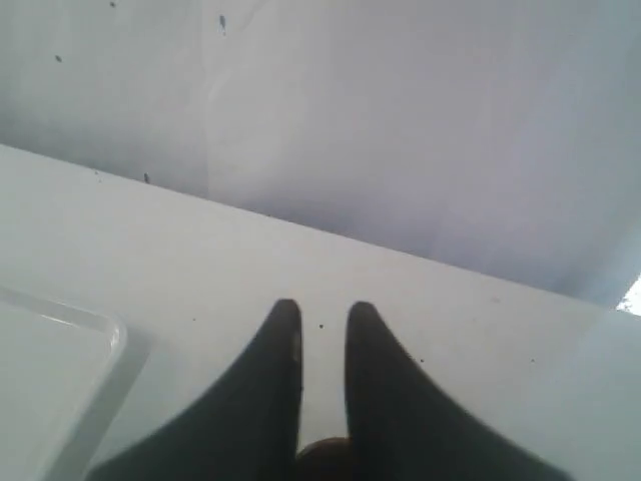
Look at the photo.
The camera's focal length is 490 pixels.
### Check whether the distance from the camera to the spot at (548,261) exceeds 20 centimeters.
Yes

